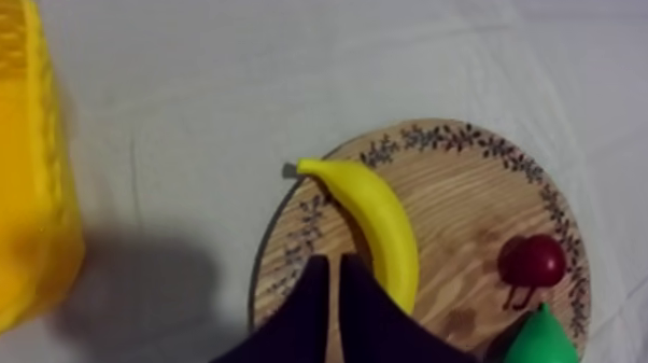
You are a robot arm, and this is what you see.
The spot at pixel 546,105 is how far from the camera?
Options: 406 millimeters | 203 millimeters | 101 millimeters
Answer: 406 millimeters
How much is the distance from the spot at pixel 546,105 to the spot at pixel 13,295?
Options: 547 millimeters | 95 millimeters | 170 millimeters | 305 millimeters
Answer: 547 millimeters
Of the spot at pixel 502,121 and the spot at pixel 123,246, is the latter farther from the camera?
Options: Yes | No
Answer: No
